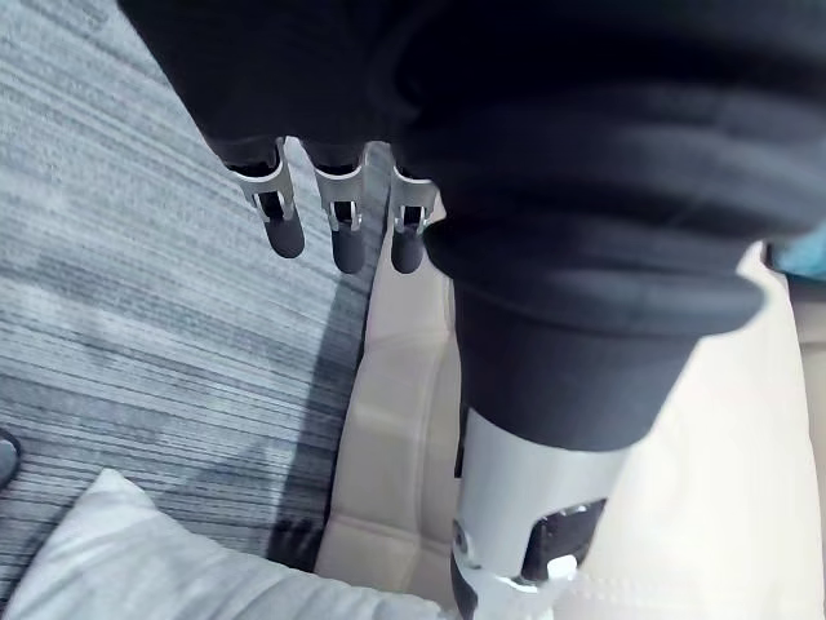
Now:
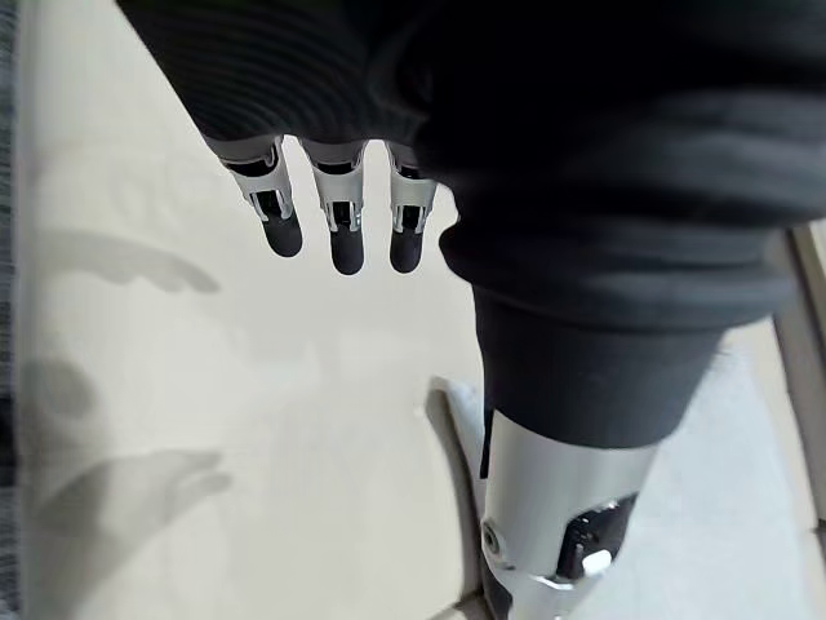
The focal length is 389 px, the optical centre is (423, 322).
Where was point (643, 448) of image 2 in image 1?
on the gripper
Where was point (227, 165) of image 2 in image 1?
on the gripper
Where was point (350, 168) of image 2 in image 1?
on the gripper
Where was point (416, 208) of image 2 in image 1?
on the gripper
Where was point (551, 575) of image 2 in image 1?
on the gripper
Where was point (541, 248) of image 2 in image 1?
on the gripper
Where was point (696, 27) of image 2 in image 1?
on the gripper
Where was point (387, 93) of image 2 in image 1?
on the gripper
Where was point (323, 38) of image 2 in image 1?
on the gripper
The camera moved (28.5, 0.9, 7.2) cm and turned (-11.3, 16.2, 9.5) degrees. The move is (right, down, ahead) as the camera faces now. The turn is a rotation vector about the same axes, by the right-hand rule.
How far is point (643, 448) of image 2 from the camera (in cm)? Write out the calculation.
In image 1: it moves with the camera, so can't triangulate
Depth ≈ 6.8 cm
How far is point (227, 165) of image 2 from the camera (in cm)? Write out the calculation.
In image 1: it moves with the camera, so can't triangulate
Depth ≈ 12.5 cm
